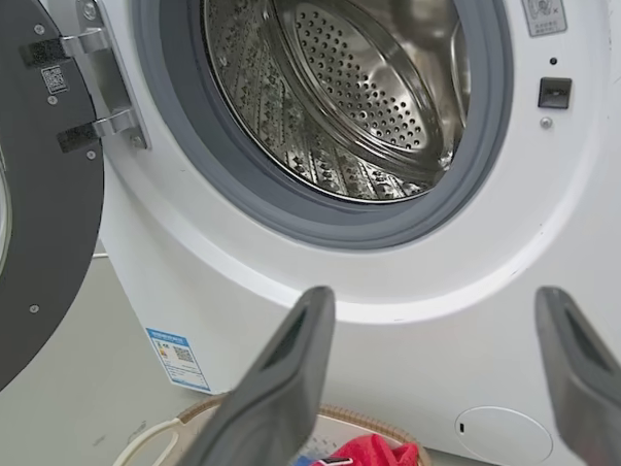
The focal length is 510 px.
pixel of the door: [69, 215]
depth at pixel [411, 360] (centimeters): 53.6
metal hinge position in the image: [99, 72]
